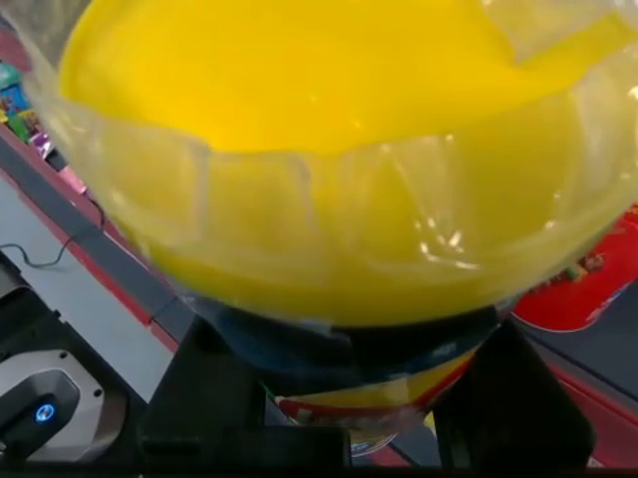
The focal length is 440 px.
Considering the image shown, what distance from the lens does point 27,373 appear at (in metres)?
0.404

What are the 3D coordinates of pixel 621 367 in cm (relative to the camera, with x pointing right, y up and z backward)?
(16.1, -6.9, -23.9)

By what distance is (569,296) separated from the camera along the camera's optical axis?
225 mm

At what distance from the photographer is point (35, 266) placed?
1348 millimetres

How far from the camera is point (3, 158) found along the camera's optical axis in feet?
4.887

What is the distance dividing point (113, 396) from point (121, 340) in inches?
35.89

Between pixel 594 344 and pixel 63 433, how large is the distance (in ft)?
1.360

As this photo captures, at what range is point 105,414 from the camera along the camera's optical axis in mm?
388

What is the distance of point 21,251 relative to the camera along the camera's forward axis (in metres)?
1.371

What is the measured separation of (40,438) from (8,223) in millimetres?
1355

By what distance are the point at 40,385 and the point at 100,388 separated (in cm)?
5.9

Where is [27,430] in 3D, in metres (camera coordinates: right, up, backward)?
(-0.260, -0.171, -0.375)

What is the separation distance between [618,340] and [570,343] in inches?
1.03

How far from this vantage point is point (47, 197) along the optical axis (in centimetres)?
141.5

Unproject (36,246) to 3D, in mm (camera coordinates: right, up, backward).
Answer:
(-924, -24, -1380)

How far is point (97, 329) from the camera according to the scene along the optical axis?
4.072 ft

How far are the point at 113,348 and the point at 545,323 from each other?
1231mm

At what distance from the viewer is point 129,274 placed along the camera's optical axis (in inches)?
50.09
